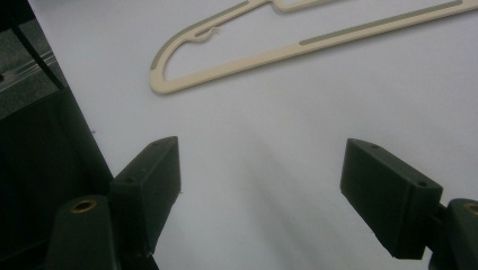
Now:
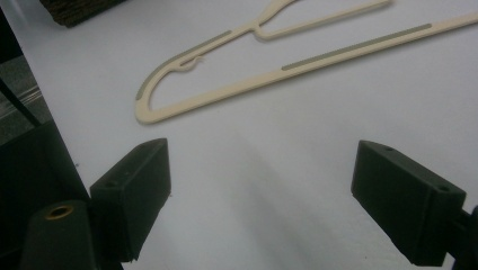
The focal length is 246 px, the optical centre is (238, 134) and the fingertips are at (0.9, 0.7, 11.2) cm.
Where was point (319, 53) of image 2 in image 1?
[339, 28]
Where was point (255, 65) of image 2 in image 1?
[272, 39]
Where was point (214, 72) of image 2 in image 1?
[230, 44]
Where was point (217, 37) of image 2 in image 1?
[234, 7]
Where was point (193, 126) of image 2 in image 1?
[207, 99]
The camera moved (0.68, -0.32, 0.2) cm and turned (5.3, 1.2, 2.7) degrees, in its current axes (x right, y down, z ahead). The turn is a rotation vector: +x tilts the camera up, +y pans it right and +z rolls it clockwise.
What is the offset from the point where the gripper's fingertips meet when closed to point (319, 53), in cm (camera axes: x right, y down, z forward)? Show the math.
Match in image 1: (339, 28)
Lens distortion: small
Without the rotation = (339, 28) rotated by (-5.3, -1.2, -2.7) degrees = (325, 50)
Shift in x = 325 - 319 = 6 px, too small to triangulate
Estimated depth ~ 23.4 cm
Right of the camera = (x - centre x) * depth / focal length = (319 - 238) * 23.4 / 246 = 7.7 cm
Down from the camera = (y - centre y) * depth / focal length = (53 - 134) * 23.4 / 246 = -7.7 cm
From the fingertips = (right, down, depth) - fingertips = (7.7, -7.7, 23.4) - (0.9, 0.7, 11.2) = (6.8, -8.4, 12.2) cm
If I closed now, would that point be between the fingertips? no
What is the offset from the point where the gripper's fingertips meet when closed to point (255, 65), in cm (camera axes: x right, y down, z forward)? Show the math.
Match in image 1: (272, 39)
Lens distortion: small
Without the rotation = (272, 39) rotated by (-5.3, -1.2, -2.7) degrees = (262, 63)
Shift in x = 262 - 255 = 7 px, too small to triangulate
Estimated depth ~ 23.4 cm
Right of the camera = (x - centre x) * depth / focal length = (255 - 238) * 23.4 / 246 = 1.6 cm
Down from the camera = (y - centre y) * depth / focal length = (65 - 134) * 23.4 / 246 = -6.6 cm
From the fingertips = (right, down, depth) - fingertips = (1.6, -6.6, 23.4) - (0.9, 0.7, 11.2) = (0.7, -7.3, 12.2) cm
If I closed now, would that point be between the fingertips? no
